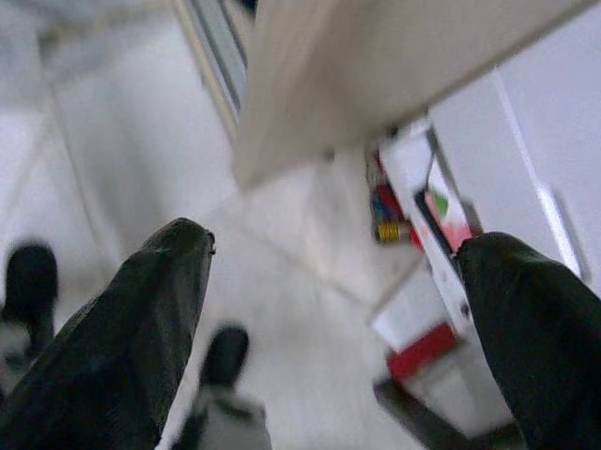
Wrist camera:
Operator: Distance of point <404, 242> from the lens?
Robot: approximately 696 millimetres
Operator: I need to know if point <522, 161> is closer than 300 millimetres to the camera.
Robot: no
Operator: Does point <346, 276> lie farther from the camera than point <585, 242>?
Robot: yes
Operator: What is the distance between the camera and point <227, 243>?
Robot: approximately 647 millimetres
